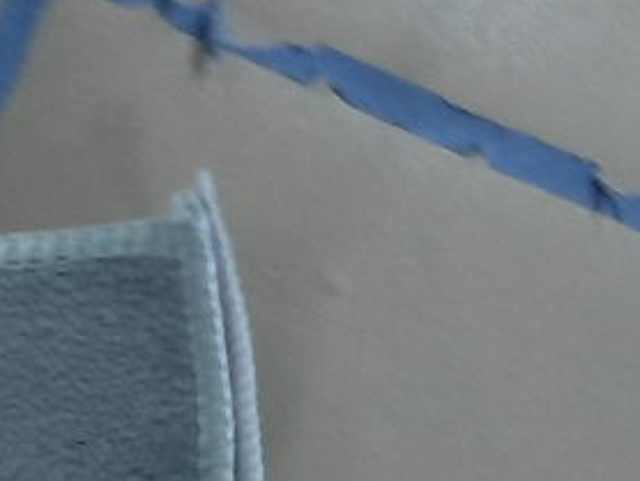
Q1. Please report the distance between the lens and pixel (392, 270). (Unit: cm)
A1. It's 23.2 centimeters away.

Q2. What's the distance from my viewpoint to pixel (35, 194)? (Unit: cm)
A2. I'd say 21.3 centimeters.

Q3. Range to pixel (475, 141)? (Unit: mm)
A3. It's 241 millimeters away.

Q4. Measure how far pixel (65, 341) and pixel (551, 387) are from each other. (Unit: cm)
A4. About 10.8 centimeters.

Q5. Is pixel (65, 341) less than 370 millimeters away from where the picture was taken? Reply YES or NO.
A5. YES.

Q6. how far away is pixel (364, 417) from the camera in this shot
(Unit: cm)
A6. Maybe 22.6 centimeters.

